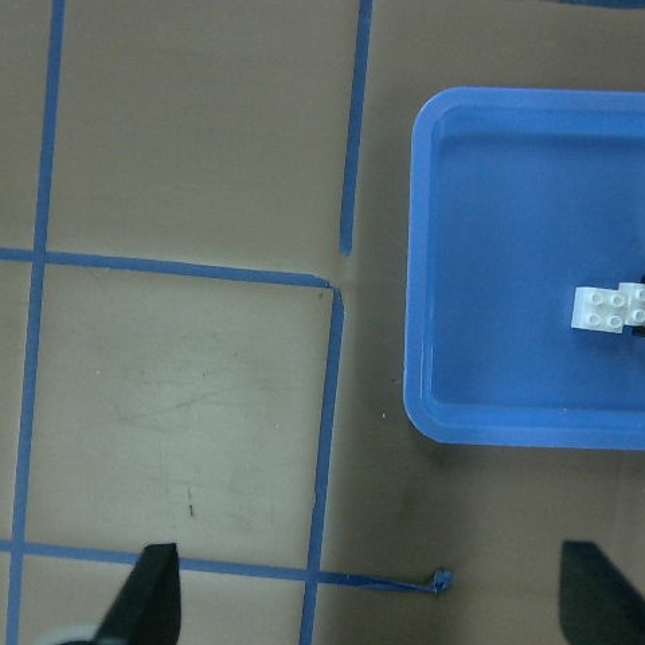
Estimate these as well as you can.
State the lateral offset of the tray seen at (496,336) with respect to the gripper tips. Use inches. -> Right by 4.8 inches
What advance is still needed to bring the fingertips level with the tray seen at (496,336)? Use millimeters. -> About 336 millimeters
